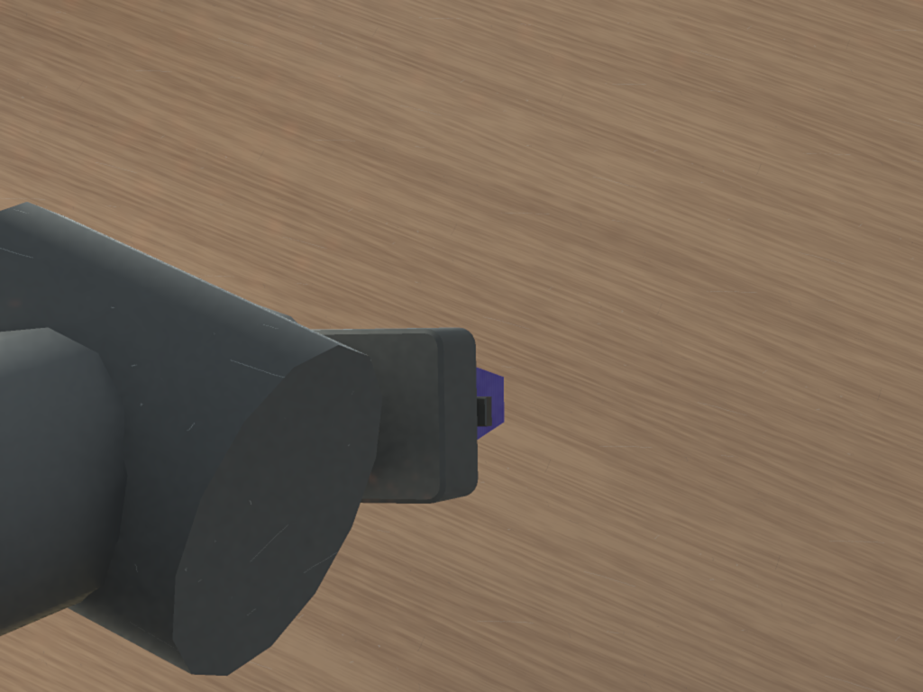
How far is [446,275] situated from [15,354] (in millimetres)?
1790

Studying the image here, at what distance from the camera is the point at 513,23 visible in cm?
269.0

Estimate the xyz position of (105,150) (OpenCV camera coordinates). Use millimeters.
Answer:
(-376, -207, 2551)

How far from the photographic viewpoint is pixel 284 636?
83.12 inches

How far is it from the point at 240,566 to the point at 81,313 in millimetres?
81

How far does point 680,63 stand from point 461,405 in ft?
6.18

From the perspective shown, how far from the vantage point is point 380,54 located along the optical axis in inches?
104.53

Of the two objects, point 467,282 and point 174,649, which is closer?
point 174,649

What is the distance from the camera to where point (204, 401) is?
2.076 ft

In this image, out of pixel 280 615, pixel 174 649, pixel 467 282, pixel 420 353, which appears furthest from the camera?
pixel 467 282

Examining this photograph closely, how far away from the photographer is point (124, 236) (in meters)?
2.46

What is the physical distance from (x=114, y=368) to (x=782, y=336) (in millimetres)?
1760

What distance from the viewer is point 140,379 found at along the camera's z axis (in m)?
0.64

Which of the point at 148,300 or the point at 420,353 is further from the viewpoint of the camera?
the point at 420,353

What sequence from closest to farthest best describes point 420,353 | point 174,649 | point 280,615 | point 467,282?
point 174,649 → point 280,615 → point 420,353 → point 467,282

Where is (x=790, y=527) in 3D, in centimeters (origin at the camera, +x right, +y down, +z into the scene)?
(29.7, 16.4, 219.1)

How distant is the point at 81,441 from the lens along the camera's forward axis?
2.041 feet

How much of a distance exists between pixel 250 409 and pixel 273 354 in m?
0.02

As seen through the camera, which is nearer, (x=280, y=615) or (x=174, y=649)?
(x=174, y=649)

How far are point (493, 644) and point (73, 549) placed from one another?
1.50m

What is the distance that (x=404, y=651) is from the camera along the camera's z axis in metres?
2.10

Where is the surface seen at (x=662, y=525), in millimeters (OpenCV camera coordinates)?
(183, 163, 2193)

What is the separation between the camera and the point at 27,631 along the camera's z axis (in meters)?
2.12
